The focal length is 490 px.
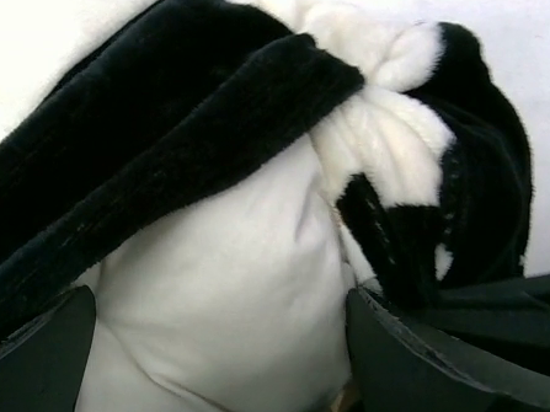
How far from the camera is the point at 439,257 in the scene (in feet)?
0.458

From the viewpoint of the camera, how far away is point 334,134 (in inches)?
5.60

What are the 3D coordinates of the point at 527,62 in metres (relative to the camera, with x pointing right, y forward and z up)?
(0.150, 0.304, 0.086)

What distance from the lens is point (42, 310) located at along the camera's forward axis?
0.380 ft

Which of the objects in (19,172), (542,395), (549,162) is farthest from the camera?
(549,162)

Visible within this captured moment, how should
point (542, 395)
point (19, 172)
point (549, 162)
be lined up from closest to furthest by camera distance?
1. point (542, 395)
2. point (19, 172)
3. point (549, 162)

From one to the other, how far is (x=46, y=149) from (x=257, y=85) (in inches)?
2.24

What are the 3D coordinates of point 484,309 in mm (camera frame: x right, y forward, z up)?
(55, 129, -27)

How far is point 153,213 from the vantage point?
12.4 cm

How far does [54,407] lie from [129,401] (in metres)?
0.026

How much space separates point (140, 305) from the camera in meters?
0.136

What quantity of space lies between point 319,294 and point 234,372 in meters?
0.034

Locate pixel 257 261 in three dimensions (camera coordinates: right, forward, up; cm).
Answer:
(-0.5, 13.3, -1.5)

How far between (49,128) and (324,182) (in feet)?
0.251

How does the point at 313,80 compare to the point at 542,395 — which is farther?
the point at 313,80

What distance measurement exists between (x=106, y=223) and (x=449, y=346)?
8.2 cm

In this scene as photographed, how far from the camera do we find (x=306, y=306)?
0.139 metres

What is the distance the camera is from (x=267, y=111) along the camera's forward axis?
13.2 centimetres

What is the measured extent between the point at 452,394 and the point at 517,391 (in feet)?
0.033

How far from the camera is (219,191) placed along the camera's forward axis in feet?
0.436

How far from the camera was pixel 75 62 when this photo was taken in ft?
0.447

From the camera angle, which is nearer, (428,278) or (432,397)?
(432,397)

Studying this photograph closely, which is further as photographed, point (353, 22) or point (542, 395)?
point (353, 22)
